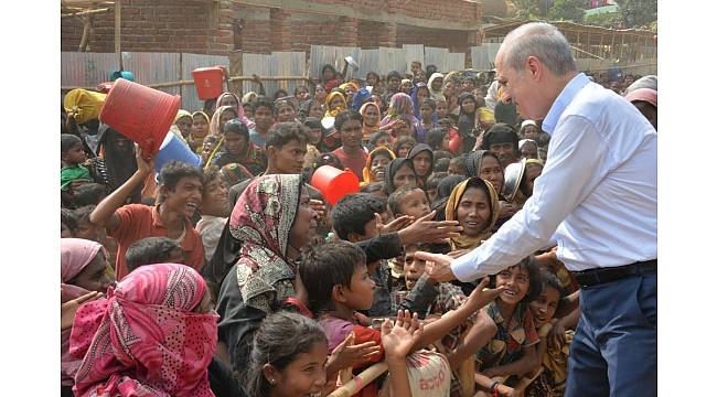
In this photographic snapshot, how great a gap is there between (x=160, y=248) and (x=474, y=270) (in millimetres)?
1193

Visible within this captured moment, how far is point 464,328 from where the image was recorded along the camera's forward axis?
11.9ft

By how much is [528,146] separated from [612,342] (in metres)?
4.81

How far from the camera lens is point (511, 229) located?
9.86ft

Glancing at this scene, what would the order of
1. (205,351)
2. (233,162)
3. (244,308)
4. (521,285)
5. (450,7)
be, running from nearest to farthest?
(205,351) → (244,308) → (521,285) → (233,162) → (450,7)

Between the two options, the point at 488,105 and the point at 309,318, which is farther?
the point at 488,105

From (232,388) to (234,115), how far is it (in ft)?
19.8

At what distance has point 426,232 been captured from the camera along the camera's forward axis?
357 cm

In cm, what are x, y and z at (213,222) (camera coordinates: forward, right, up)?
(488, -74, -12)

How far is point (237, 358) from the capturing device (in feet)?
10.1

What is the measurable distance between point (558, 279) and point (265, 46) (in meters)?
10.2

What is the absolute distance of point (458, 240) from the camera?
422 cm

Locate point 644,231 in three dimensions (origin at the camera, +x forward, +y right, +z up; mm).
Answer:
(2789, 835, -95)

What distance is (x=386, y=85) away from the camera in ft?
50.1

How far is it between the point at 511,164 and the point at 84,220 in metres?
2.81

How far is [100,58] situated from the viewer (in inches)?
413

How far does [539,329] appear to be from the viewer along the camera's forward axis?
13.7ft

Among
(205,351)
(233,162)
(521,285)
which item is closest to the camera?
(205,351)

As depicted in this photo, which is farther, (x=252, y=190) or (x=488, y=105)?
(x=488, y=105)

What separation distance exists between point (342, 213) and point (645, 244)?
5.02ft

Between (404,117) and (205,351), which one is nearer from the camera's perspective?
(205,351)

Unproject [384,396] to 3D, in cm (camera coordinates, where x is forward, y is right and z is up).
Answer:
(314, 9, -65)

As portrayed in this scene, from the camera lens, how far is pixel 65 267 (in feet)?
9.81
